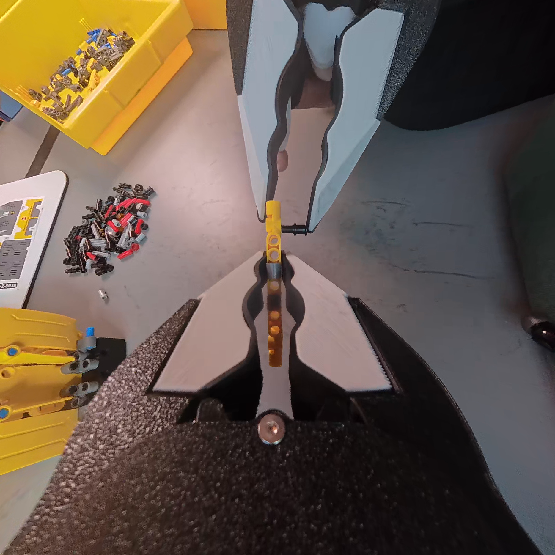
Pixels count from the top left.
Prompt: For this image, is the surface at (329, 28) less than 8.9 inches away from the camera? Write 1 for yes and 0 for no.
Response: 1

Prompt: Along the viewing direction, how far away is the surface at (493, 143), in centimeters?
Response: 17.7 centimeters.

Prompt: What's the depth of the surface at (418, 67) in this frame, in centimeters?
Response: 19.3 centimeters.

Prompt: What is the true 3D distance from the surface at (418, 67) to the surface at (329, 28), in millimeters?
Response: 115 millimeters.

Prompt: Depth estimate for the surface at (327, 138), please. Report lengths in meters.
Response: 0.121 meters.

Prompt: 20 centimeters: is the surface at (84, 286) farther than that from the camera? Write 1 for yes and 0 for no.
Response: 1

